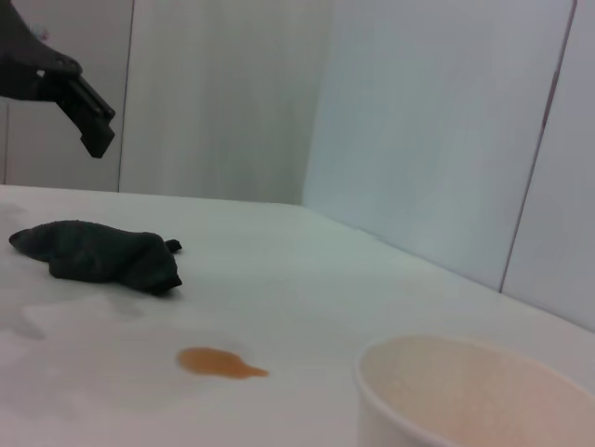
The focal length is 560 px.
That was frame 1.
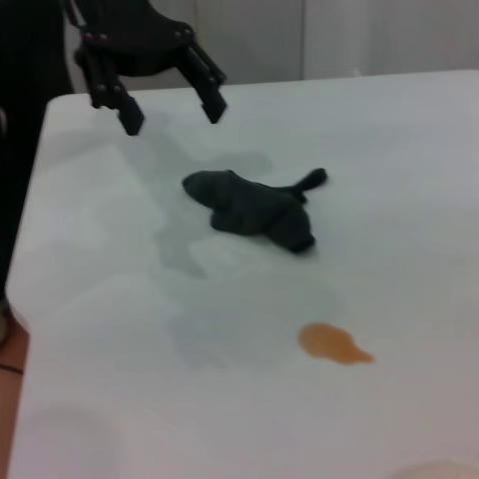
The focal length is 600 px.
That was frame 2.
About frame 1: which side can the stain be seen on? left
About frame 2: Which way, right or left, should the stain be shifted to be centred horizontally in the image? left
